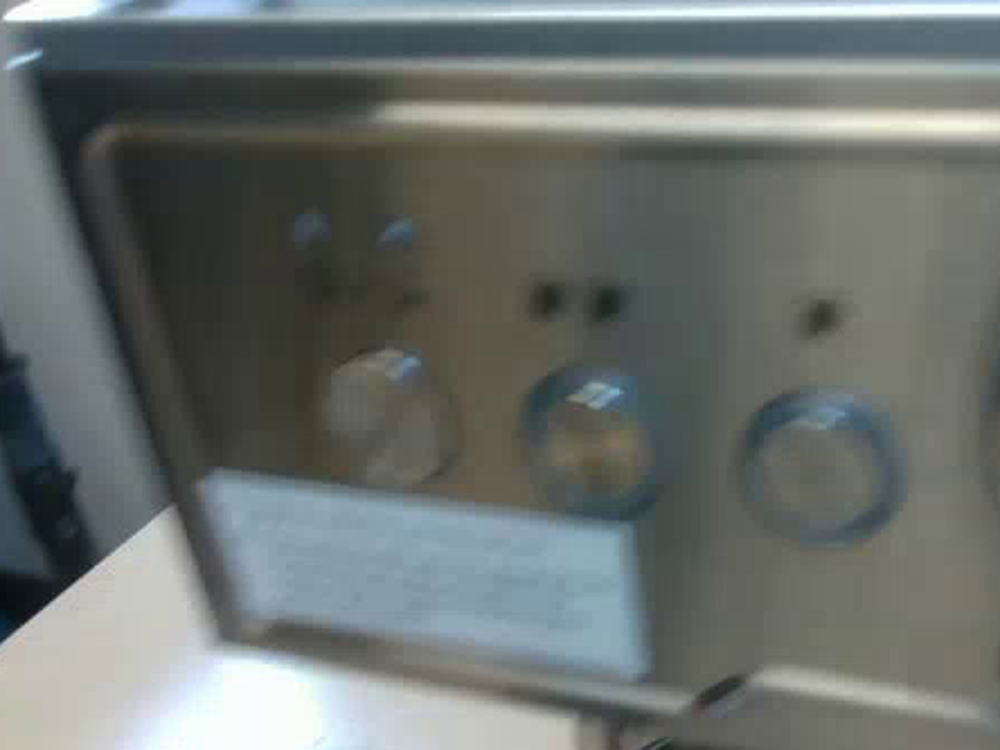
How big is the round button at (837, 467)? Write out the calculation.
Physical size ≈ 1.9 cm
Edge pixels: (742, 467), (897, 467)
Size in pixels = 897 - 742 = 155 px
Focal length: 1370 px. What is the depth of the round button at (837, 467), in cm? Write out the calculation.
Depth = focal length * physical size / size in pixels = 1370 * 1.9 / 155 = 16.8 cm
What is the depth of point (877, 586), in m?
0.17
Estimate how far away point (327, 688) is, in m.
0.58
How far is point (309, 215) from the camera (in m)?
0.17
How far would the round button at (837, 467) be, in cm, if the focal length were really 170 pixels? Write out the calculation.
Depth = focal length * physical size / size in pixels = 170 * 1.9 / 155 = 2.1 cm
